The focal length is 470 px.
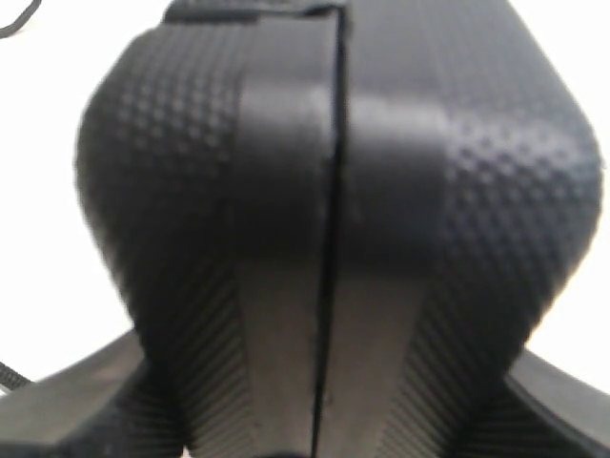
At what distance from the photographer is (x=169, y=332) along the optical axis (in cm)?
6.0

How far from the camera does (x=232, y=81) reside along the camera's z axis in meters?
0.05

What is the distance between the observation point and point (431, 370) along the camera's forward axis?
0.201ft

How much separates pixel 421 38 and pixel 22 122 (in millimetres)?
327

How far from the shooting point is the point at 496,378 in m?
0.06

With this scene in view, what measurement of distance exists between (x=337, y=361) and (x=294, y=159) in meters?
0.03

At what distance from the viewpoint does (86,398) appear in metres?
0.06

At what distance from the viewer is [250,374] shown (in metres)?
0.07

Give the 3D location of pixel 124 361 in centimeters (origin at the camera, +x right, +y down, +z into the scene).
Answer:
(-2.8, 2.4, 7.4)

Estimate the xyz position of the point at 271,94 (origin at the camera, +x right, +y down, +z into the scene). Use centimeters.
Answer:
(-0.3, -1.2, 4.7)

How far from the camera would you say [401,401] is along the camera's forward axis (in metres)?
0.07

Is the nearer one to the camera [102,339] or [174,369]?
[174,369]

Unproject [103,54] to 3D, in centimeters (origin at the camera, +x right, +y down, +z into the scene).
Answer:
(-16.6, -12.9, 39.3)

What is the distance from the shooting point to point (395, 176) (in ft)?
0.15

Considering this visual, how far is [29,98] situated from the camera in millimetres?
329

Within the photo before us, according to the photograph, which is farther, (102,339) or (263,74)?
(102,339)

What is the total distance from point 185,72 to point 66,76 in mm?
361

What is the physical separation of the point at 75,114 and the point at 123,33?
130mm

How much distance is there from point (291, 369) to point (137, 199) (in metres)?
0.03

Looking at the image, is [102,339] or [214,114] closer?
[214,114]

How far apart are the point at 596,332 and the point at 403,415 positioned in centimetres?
36.9
